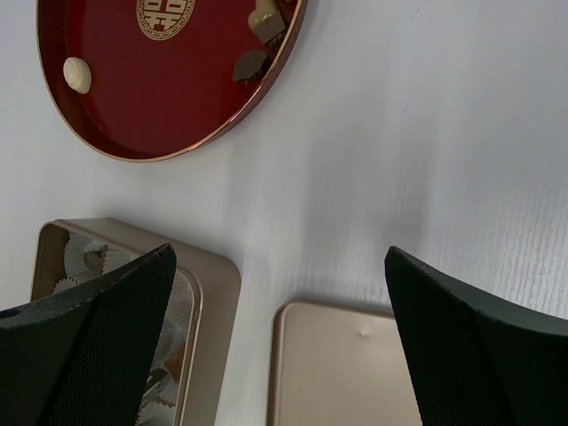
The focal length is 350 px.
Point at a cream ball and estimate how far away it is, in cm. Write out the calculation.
Position in the image: (78, 74)
Edge pixels: (77, 58), (77, 91)
Size in pixels = 91 − 58 = 33 px
True size ≈ 3.5 cm
Distance from the camera = focal length × true size / size in pixels = 350 × 3.5 / 33 = 37.1 cm
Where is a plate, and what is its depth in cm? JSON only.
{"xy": [133, 98], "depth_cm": 33.5}
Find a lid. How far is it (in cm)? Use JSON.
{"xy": [346, 374], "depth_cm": 25.8}
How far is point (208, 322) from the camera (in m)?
0.258
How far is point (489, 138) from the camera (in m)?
0.219
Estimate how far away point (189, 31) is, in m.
0.306
